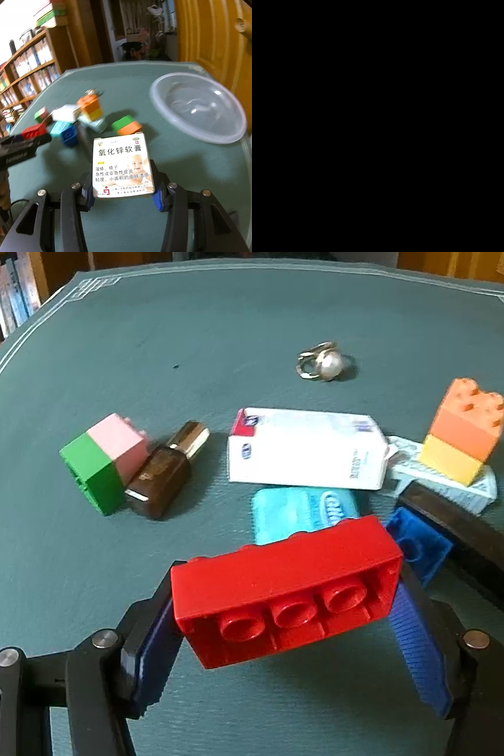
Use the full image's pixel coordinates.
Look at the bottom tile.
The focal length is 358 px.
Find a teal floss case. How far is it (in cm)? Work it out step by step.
Pixel: (299, 508)
Opposite edges: (252, 519), (355, 493)
Apparent size = sqrt((355 - 252)**2 + (519 - 493)**2) = 106 px
Actual size ~ 5.2 cm
Distance = focal length * actual size / apparent size = 358 * 5.2 / 106 = 17.6 cm
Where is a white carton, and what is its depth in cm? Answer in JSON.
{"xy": [309, 449], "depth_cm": 16.6}
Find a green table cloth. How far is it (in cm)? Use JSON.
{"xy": [1, 553], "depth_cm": 15.5}
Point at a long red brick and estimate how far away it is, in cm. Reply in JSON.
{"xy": [286, 591], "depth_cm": 8.7}
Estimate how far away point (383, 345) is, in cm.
30.1
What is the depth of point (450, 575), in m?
0.164
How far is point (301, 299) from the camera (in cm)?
36.1
